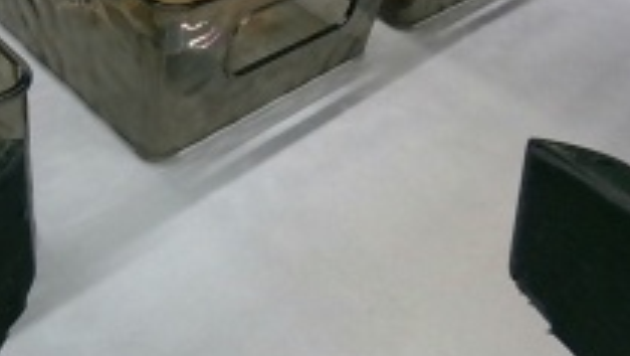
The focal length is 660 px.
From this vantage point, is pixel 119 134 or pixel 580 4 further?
pixel 580 4

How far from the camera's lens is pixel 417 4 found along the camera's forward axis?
0.372m

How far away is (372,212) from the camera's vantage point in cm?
27.6

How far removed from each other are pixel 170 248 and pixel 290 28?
156mm

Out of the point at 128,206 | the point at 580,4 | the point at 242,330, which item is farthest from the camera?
the point at 580,4

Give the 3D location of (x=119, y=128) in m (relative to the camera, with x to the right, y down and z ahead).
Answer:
(-0.083, -0.021, 0.268)

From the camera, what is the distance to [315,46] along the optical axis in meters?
0.306

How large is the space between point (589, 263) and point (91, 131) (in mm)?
225

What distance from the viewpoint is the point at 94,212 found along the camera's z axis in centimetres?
24.1

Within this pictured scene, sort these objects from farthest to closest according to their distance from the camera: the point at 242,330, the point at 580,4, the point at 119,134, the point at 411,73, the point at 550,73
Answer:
the point at 580,4, the point at 550,73, the point at 411,73, the point at 119,134, the point at 242,330

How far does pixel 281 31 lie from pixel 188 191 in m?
0.122

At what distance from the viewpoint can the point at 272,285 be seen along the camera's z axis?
0.786 ft

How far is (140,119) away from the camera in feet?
0.828

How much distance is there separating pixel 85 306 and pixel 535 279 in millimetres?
160

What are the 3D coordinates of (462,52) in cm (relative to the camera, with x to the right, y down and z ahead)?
(8.1, -7.1, 37.8)

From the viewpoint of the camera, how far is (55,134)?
0.264 metres

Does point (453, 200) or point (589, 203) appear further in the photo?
point (453, 200)

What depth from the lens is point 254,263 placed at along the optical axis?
0.244 m

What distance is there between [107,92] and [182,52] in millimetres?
49

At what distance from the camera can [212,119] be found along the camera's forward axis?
275mm

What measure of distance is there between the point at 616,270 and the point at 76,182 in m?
0.209

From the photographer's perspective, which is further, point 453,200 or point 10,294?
point 453,200

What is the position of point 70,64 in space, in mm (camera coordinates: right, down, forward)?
(-106, -49, 270)
